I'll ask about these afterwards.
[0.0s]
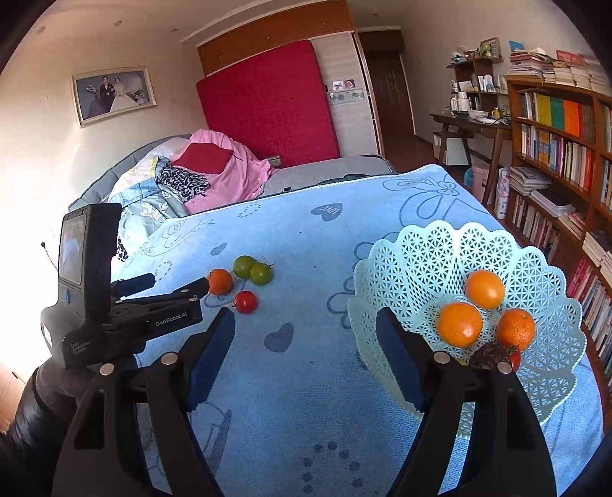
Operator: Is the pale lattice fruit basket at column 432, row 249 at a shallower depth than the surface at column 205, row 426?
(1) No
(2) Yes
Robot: (1)
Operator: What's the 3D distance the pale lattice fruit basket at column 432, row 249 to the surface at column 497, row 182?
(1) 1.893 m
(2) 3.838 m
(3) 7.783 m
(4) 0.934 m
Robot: (1)
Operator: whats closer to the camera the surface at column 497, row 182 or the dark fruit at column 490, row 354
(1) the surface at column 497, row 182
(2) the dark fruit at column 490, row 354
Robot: (2)
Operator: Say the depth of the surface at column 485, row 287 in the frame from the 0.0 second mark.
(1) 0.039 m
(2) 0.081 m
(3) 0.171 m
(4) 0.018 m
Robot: (3)
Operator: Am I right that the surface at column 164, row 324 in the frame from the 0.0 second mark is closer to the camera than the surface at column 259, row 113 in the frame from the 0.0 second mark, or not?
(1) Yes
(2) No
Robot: (1)
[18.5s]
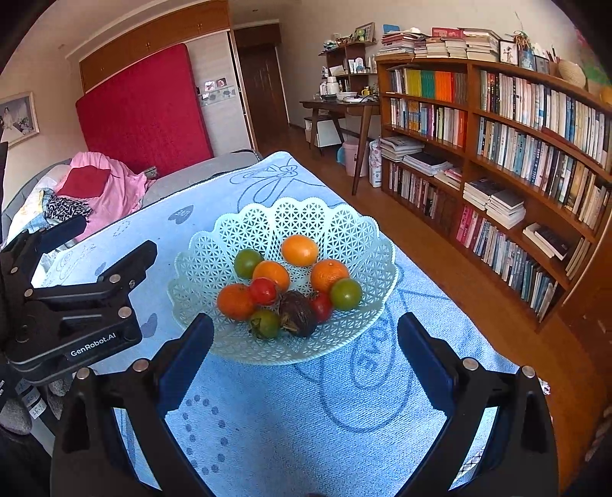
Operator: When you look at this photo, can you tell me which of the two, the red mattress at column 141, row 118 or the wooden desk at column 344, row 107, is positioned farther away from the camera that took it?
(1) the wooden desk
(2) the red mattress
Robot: (2)
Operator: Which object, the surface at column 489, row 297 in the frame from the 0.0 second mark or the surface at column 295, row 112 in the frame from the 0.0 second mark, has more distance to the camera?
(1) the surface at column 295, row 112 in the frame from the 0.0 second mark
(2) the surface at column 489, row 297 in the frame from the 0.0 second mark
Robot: (1)
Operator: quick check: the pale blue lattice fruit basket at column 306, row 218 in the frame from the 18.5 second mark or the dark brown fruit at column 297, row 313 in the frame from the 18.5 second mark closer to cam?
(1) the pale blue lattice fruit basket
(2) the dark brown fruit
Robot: (2)
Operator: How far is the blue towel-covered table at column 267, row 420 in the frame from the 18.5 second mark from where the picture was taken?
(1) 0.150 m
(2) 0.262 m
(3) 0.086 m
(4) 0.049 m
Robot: (1)
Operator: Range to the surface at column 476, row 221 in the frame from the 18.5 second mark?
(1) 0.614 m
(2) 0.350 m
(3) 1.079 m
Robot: (3)
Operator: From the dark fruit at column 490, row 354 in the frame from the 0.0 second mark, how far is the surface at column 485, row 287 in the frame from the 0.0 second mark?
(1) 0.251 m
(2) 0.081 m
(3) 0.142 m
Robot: (2)
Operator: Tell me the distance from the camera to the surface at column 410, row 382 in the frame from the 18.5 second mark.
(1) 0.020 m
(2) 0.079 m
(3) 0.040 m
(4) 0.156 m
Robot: (4)
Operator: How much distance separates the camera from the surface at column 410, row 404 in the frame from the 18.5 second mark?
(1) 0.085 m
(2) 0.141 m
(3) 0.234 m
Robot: (2)
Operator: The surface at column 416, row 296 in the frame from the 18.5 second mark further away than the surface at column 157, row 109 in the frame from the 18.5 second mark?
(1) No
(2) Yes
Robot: (1)
